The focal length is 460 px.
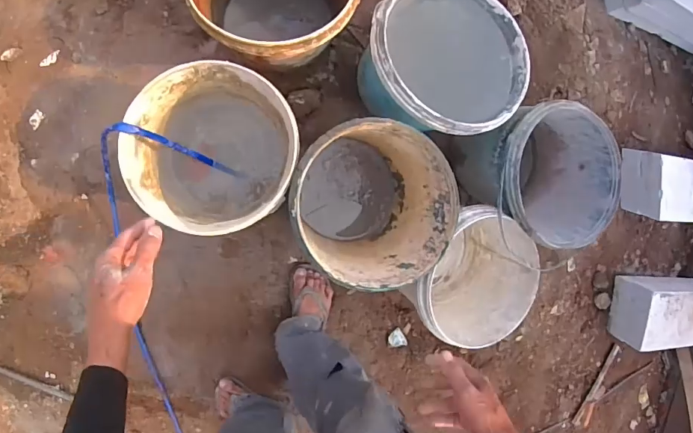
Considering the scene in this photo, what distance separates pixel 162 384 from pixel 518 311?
35.69 inches

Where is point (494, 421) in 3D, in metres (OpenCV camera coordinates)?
(0.186, 0.226, 0.484)

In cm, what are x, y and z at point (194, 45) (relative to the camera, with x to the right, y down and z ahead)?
(-33.5, -42.9, 101.9)

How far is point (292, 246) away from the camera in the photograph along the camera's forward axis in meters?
1.123

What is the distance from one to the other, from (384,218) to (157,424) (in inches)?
32.23

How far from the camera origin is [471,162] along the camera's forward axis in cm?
106.0

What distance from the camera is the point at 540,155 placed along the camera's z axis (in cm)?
112.6

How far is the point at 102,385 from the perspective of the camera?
362 mm

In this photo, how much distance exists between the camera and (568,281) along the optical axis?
1268mm

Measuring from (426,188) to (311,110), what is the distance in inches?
13.07

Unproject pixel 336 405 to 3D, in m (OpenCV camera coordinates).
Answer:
(-0.011, 0.354, 0.819)

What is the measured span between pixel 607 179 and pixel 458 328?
50.6cm

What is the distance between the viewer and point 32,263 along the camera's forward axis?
98.4cm

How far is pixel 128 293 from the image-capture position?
42.0cm

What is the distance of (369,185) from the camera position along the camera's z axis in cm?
113.1

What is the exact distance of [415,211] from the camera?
100.1 centimetres

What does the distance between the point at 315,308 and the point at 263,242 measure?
0.679 feet

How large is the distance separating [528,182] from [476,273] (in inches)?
11.08
